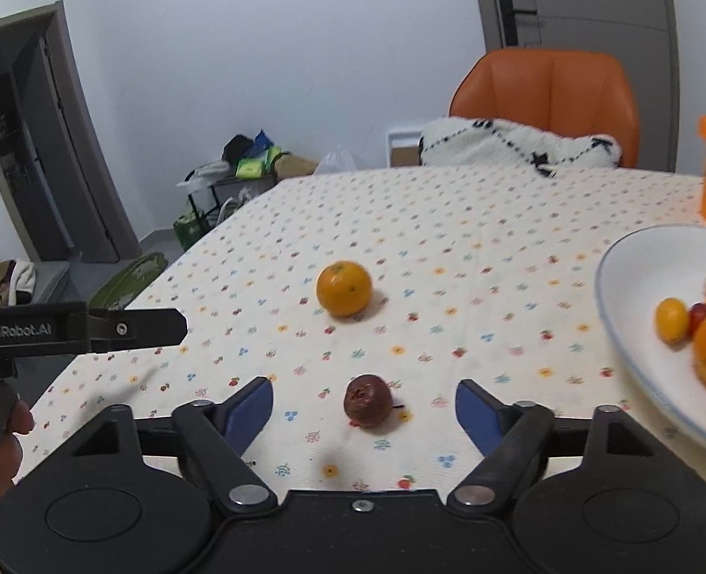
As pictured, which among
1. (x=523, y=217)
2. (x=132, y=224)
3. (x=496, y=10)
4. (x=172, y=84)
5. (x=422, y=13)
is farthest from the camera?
(x=132, y=224)

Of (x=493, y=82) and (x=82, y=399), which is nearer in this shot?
(x=82, y=399)

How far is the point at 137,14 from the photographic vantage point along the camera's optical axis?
1.60m

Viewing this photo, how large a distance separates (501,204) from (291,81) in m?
1.64

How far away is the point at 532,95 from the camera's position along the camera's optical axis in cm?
77.4

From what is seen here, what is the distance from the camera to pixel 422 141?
86.9 cm

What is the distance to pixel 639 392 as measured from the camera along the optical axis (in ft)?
0.52

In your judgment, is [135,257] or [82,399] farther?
[135,257]

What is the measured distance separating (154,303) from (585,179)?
0.50m

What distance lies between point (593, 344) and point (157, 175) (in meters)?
2.64

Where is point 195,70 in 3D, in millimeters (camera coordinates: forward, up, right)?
(1750, 1189, -870)

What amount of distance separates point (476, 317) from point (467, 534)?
20.3cm

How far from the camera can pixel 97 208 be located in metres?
2.32

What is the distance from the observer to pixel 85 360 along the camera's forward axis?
287 millimetres

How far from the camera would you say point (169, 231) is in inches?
99.19

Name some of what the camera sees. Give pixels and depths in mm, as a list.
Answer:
- small dark wrinkled fruit (368, 398): 179 mm

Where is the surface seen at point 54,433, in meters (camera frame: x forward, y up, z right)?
(0.215, -0.111, -0.231)

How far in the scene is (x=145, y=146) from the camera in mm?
2159
